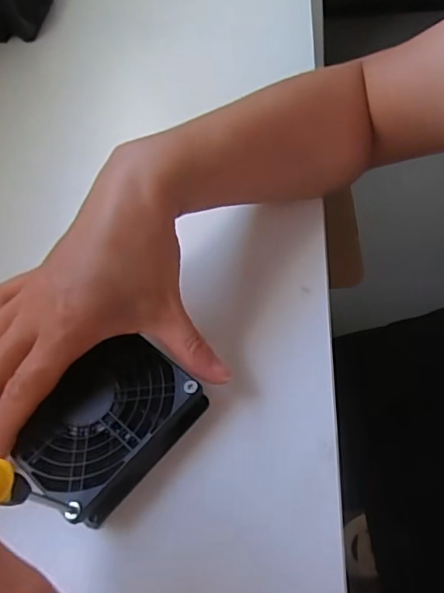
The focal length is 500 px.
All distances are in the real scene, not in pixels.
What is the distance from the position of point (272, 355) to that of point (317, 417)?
0.161ft

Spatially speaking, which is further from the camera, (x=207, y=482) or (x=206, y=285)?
(x=206, y=285)

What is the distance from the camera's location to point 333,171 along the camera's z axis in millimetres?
359

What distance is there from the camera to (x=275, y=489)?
28.2 centimetres

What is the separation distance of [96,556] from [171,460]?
0.059m

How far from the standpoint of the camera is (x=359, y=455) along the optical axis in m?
0.494

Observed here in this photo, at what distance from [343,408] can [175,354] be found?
29.0 centimetres

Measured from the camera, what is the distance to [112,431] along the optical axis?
28.4cm

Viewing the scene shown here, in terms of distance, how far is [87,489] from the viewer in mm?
269

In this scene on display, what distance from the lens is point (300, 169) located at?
0.344 meters

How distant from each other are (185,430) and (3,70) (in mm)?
462

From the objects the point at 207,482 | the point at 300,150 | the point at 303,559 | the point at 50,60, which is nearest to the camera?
the point at 303,559

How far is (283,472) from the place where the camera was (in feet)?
0.932

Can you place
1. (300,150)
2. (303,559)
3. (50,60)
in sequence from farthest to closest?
(50,60) > (300,150) > (303,559)

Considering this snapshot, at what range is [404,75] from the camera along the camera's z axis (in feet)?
1.085

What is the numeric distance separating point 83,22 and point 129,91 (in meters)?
0.081

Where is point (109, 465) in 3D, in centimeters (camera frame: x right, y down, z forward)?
(-5.5, 8.8, 27.4)

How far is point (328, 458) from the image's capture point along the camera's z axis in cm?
27.9

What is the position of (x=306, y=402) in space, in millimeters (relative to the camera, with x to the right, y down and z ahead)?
(54, 64, 303)

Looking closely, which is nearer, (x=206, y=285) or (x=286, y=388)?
(x=286, y=388)

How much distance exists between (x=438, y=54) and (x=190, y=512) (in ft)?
1.057

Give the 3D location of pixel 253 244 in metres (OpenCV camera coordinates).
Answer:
(0.025, -0.037, 0.353)

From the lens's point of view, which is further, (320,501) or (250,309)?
(250,309)
